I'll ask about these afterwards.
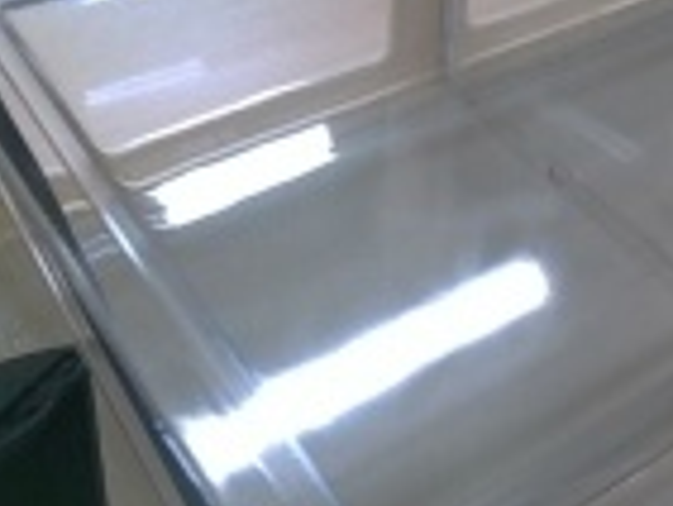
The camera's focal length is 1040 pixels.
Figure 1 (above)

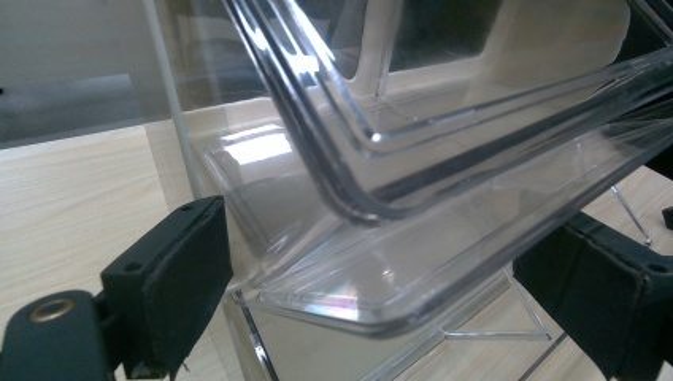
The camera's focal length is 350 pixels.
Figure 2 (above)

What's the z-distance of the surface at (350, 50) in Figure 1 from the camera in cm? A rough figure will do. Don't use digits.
twenty-eight centimetres
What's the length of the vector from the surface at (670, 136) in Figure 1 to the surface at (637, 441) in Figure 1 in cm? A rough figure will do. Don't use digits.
ten centimetres
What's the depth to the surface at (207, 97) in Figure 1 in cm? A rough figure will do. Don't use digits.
twenty-seven centimetres
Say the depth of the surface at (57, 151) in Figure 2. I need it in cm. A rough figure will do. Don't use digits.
thirty-four centimetres
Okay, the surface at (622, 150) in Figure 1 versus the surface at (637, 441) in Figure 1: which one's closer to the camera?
the surface at (637, 441) in Figure 1
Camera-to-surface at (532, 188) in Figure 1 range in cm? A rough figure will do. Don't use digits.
twenty-five centimetres
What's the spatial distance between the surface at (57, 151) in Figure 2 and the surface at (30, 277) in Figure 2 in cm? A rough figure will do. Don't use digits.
fifteen centimetres
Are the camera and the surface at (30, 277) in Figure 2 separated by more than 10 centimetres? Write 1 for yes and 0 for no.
1
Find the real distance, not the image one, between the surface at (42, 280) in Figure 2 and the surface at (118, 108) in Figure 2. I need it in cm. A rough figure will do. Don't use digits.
one hundred forty-one centimetres
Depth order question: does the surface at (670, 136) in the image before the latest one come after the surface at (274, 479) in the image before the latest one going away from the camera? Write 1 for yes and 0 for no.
1
